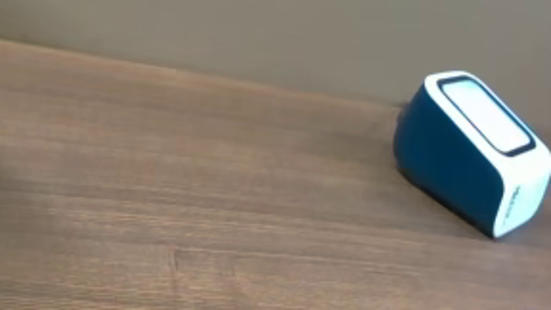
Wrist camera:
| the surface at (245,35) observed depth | 25 inches |
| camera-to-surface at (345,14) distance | 25 inches |
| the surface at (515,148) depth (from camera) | 21 inches |
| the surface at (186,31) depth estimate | 24 inches |
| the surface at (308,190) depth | 20 inches |
